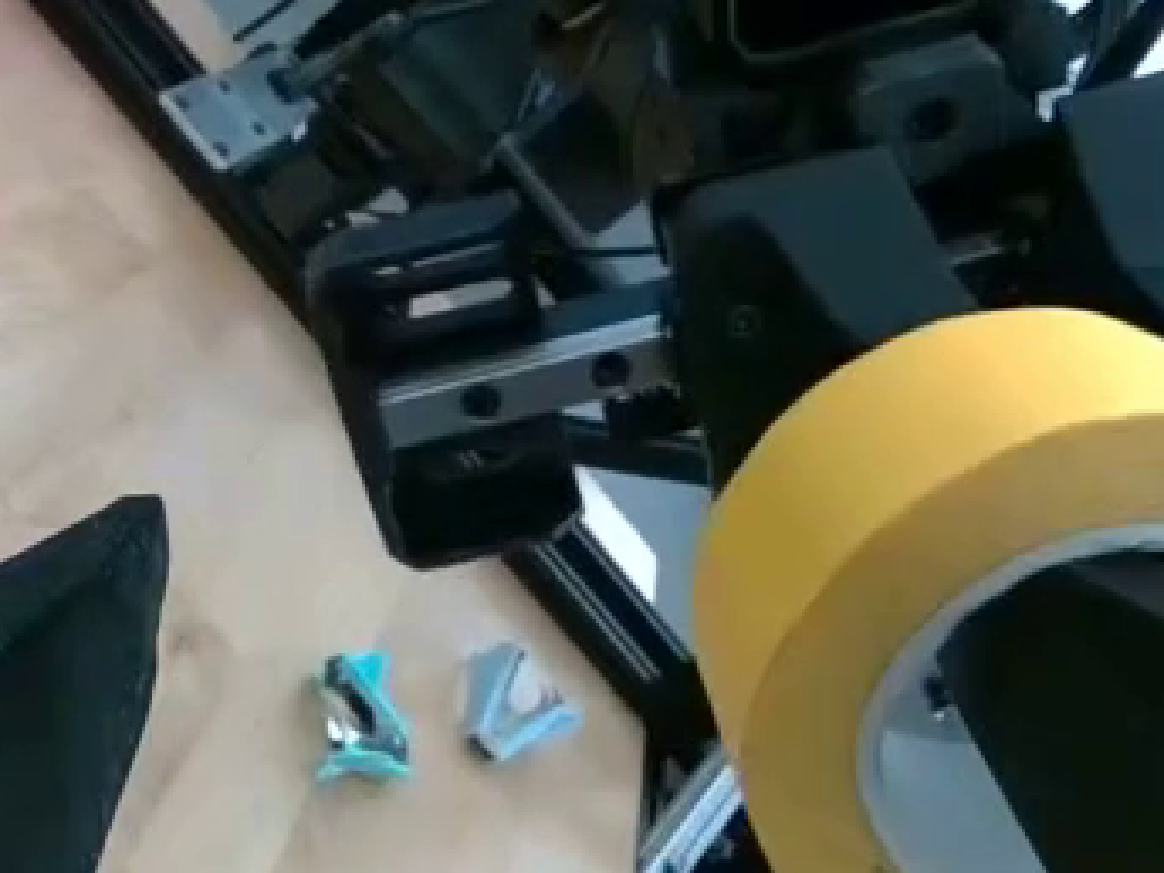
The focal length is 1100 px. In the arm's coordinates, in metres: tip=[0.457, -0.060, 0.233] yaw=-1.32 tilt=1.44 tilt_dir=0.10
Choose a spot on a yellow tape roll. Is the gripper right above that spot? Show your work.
Yellow tape roll: pixel (1020, 431)
Going straight down, the gripper lands at: (533, 528)
Offset right in the picture ≈ 0.001 m
Offset up in the picture ≈ -0.020 m (measured parallel to the ground, though from here the point appears above the landing spot)
Picture right, in the arm's axes = (cos(yaw), sin(yaw)) = (cos(-1.32), sin(-1.32)) = (0.248, -0.969)
Picture up, in the arm's axes = (-sin(yaw), cos(yaw)) = (0.969, 0.248)
Move = offset right × picture right + offset up × picture up = 0.001 × (0.248, -0.969) + (-0.020) × (0.969, 0.248) = (-0.019, -0.006) m
Goal = tip + move = (0.457, -0.060) + (-0.019, -0.006) = (0.438, -0.066) m
Distance to move = √((-0.019)² + (-0.006)²) = 0.01992 m
Lined up (within 0.02 m)? 0.01992 < 0.02, so yes
